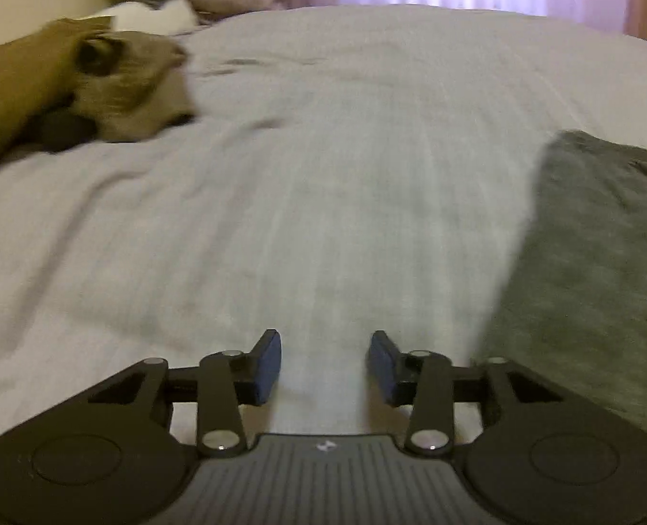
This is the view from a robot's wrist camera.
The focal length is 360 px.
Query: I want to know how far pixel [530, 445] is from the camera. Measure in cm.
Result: About 5 cm.
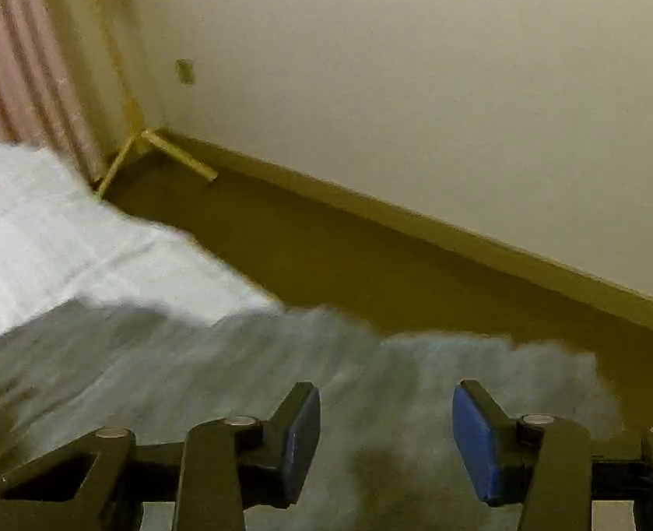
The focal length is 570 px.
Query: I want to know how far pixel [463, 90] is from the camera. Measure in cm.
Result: About 111 cm.
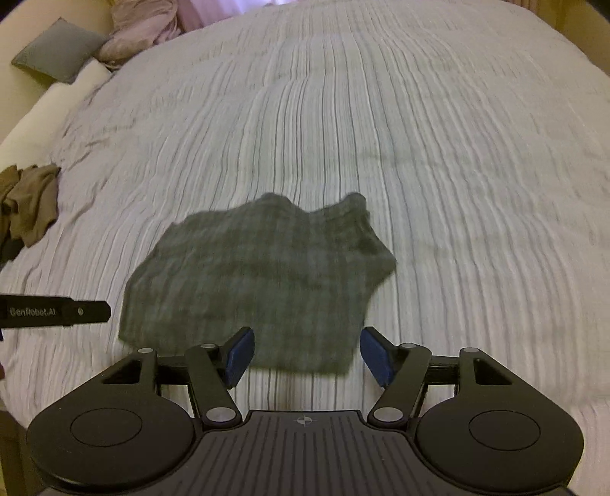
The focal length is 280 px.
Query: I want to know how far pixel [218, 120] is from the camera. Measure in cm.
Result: About 48 cm.
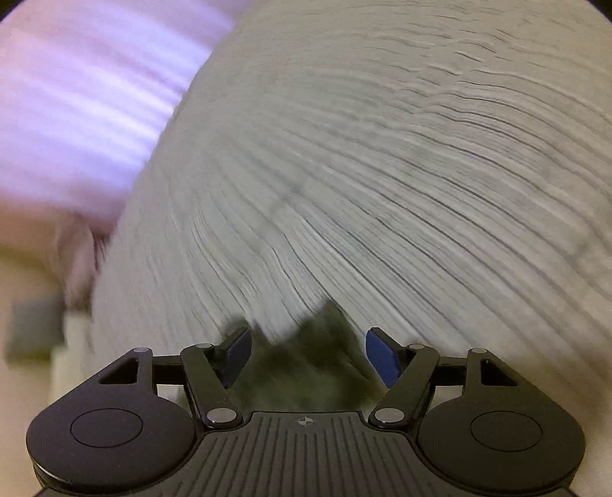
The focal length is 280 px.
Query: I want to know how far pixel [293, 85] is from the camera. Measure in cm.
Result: About 36 cm.
